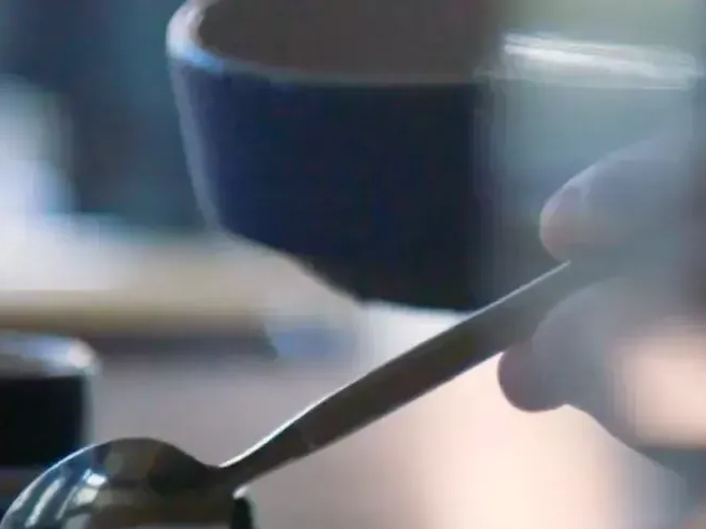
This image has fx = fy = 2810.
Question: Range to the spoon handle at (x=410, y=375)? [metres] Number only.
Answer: 0.499

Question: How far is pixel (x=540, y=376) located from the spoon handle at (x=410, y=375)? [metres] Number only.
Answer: 0.131

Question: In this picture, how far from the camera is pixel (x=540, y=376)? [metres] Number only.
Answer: 0.627

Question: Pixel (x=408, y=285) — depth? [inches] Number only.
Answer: 22.8

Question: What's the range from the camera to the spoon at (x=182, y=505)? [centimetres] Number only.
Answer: 47.4

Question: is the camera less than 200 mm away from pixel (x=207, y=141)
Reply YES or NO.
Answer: NO.

